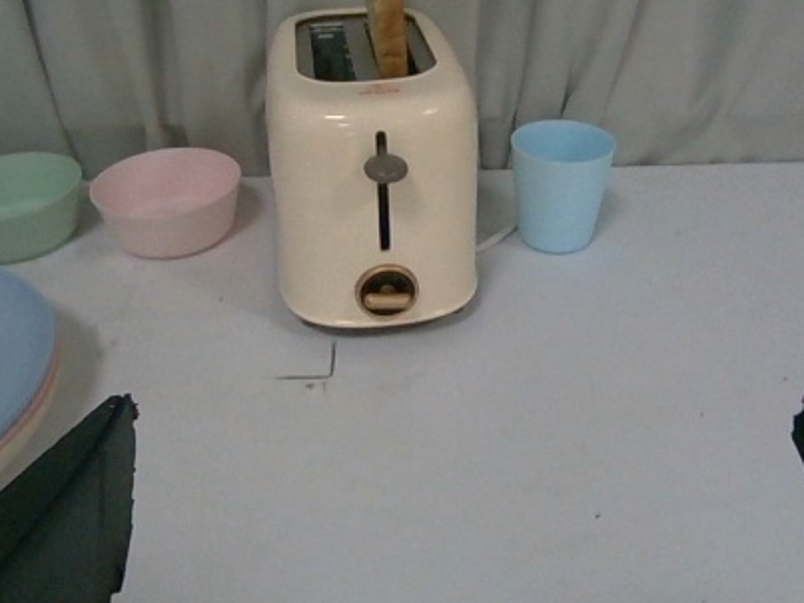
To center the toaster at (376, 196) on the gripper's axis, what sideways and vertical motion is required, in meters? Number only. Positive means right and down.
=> -0.006, 0.151
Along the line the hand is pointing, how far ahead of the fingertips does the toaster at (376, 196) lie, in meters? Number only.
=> 0.334
